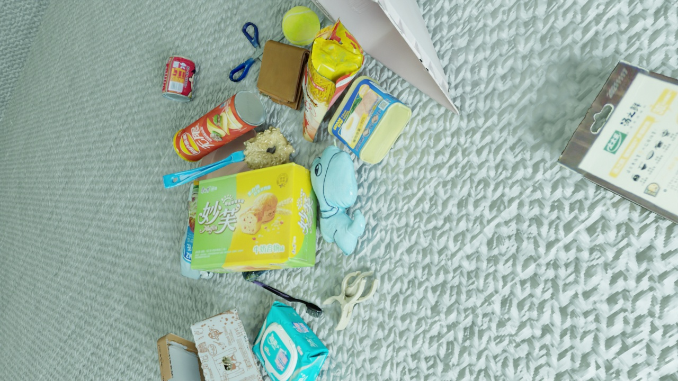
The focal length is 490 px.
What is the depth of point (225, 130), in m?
0.885
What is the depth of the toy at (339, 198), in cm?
72.4
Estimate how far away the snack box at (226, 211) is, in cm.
80.0
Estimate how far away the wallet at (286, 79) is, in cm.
87.9
